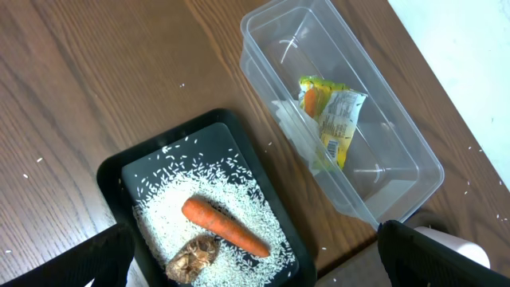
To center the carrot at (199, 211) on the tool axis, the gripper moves 7.3 cm left and 15.2 cm down.
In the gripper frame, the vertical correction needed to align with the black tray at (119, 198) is 13.9 cm down.
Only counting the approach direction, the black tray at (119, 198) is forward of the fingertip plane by 19.8 cm.
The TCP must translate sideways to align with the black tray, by 17.8 cm left.
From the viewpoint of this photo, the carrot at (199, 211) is 33.2 cm away.
